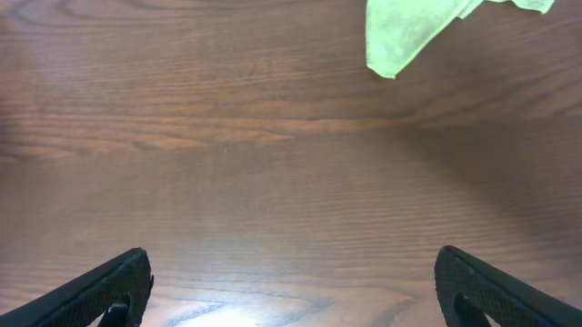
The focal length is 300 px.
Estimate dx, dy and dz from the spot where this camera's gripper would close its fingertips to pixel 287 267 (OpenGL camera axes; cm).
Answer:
(0.0, -7.7, -21.9)

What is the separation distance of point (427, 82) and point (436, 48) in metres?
0.047

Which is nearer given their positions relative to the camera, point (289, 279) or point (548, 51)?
point (289, 279)

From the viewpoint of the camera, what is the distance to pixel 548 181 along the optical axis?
0.988 feet

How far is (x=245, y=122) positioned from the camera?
0.363m

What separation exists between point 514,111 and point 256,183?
29.8 cm

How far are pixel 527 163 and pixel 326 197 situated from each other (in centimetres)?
21.4

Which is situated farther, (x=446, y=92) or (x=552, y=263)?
(x=446, y=92)

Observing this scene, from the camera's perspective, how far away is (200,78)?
0.387 metres

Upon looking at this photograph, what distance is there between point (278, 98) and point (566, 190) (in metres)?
0.321

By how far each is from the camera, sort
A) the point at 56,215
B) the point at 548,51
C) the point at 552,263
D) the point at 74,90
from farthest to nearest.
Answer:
the point at 74,90
the point at 56,215
the point at 548,51
the point at 552,263

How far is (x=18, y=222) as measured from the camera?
36.8 centimetres

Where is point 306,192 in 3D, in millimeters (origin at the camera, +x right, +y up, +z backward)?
(21, -34, -331)

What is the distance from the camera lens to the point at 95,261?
34.3 cm

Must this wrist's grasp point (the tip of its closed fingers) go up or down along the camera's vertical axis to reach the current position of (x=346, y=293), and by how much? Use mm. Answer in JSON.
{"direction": "down", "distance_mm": 99}

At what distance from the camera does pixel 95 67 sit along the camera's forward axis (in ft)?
1.360

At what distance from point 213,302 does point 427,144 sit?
0.952ft

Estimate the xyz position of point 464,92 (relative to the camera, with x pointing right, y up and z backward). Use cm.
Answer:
(20.2, 8.1, -33.7)

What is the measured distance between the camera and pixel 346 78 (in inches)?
14.19

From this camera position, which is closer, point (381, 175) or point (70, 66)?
point (381, 175)

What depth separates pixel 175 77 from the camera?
392 millimetres

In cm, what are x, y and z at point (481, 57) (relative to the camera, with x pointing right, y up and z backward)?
(22.8, 12.3, -34.5)

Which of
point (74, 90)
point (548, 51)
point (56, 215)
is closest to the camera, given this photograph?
point (548, 51)

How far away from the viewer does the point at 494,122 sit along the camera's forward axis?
32.4 centimetres

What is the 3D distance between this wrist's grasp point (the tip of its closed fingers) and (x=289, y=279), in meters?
0.233

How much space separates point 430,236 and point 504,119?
0.156 meters

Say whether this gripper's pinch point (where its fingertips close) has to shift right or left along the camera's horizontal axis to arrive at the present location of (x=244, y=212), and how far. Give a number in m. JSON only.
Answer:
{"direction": "left", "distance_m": 0.050}
